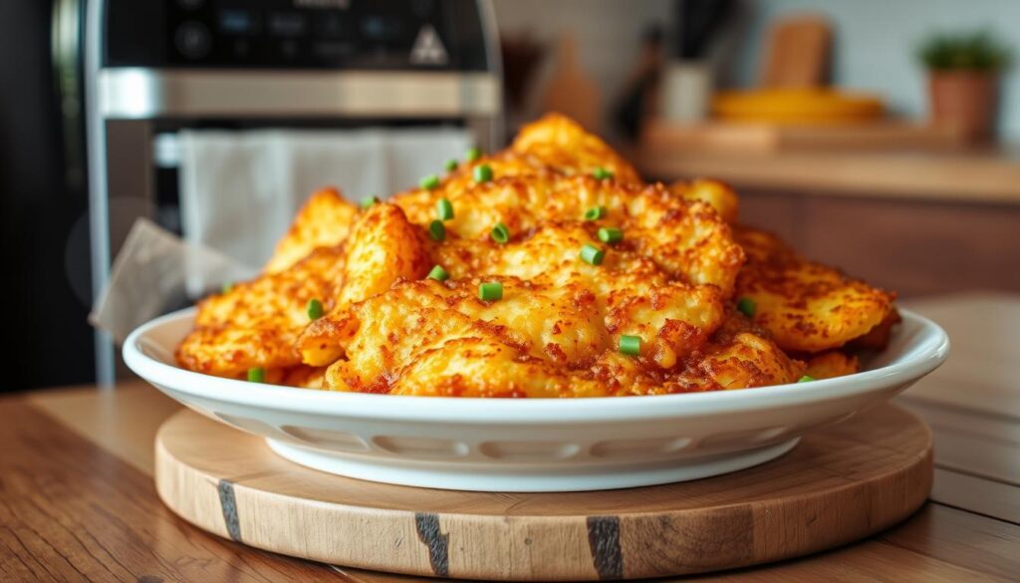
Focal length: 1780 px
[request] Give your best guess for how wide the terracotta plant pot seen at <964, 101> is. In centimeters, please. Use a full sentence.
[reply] Measured across, the terracotta plant pot seen at <964, 101> comes to 12.5 centimeters.
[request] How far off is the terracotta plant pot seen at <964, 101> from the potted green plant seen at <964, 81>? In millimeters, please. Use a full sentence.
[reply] Between the potted green plant seen at <964, 81> and the terracotta plant pot seen at <964, 101>, the distance is 32 millimeters.
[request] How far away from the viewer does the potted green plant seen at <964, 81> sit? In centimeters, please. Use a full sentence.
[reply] The distance from the camera to the potted green plant seen at <964, 81> is 255.5 centimeters.
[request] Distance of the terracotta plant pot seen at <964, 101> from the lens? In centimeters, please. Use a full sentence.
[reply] The terracotta plant pot seen at <964, 101> is at a depth of 257.0 centimeters.
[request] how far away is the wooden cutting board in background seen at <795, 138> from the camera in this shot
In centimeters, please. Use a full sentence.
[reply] In camera coordinates, the wooden cutting board in background seen at <795, 138> has a depth of 243.6 centimeters.
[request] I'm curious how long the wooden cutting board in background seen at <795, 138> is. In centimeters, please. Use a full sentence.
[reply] Along its longest axis, the wooden cutting board in background seen at <795, 138> measures 45.2 centimeters.
